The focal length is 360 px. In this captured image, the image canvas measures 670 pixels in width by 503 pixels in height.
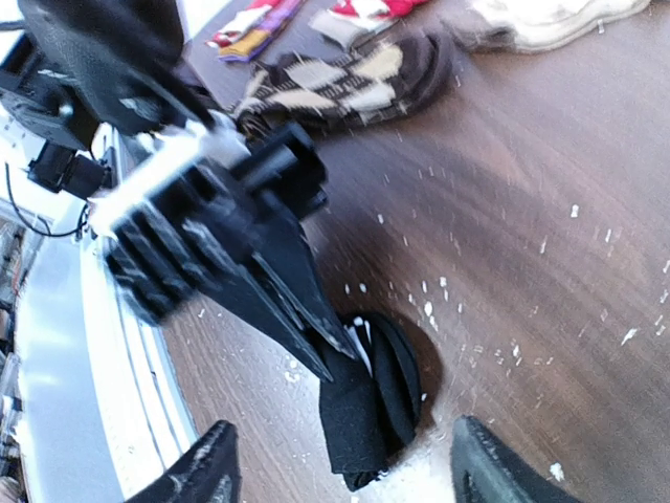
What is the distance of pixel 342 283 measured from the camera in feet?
0.673

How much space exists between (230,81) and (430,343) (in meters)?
0.359

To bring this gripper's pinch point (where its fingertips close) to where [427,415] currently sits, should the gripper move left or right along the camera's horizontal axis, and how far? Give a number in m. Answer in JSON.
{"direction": "right", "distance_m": 0.041}

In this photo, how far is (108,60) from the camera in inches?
3.97

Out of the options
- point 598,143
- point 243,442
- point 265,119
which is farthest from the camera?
point 265,119

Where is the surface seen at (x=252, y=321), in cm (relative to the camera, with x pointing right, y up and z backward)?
(-3.7, -3.0, -14.5)

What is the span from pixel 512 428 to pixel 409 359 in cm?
6.0

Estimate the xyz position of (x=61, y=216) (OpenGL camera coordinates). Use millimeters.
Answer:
(-599, 69, -599)

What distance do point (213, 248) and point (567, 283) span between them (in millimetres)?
157

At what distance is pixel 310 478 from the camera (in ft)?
0.563

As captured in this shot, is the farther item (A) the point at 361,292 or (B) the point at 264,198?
(A) the point at 361,292

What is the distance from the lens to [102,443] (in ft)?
0.907

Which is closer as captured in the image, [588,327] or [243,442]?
[588,327]

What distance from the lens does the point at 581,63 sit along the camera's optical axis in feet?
0.553

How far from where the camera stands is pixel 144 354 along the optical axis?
0.924 feet

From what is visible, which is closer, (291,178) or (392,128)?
(291,178)

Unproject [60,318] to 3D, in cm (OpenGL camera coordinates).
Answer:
(-44.0, -10.9, -43.2)

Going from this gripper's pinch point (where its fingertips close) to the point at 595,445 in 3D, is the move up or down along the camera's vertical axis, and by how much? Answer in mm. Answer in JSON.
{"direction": "down", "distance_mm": 31}

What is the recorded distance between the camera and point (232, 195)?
0.135 m

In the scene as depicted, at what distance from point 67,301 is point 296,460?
0.470 metres

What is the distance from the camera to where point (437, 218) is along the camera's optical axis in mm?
189

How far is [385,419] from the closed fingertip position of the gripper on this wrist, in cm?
6.5

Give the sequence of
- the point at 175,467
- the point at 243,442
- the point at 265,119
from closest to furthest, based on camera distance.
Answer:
the point at 175,467 → the point at 243,442 → the point at 265,119

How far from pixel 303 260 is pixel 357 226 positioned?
0.248 ft

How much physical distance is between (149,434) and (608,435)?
32.1cm

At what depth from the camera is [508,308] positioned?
15.4 cm

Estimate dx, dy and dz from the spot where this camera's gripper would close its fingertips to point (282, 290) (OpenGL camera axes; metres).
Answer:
(-0.026, 0.037, -0.053)
